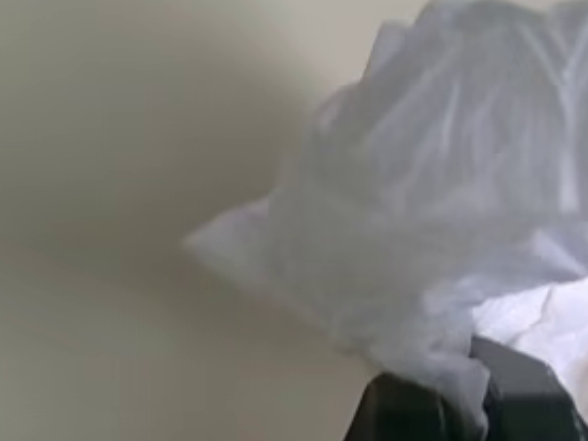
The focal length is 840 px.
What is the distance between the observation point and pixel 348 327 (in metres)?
0.081

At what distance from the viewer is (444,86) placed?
0.078 metres

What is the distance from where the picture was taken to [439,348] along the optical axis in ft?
0.247

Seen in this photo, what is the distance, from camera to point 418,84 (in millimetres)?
78

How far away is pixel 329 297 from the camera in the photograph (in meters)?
0.084

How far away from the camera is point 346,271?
82mm
